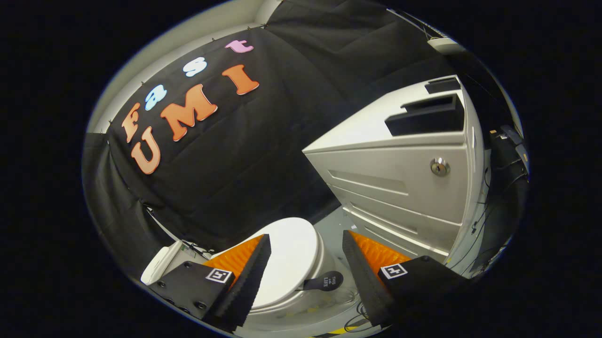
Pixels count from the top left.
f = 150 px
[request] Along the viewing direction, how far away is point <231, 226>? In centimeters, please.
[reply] 104.8 cm
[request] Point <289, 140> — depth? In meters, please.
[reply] 1.040 m
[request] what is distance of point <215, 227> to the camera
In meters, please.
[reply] 0.998 m
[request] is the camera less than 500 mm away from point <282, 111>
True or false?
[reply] false
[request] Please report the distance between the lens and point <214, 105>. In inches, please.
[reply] 31.1 in
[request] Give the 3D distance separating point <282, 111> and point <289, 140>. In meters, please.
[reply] 0.239 m
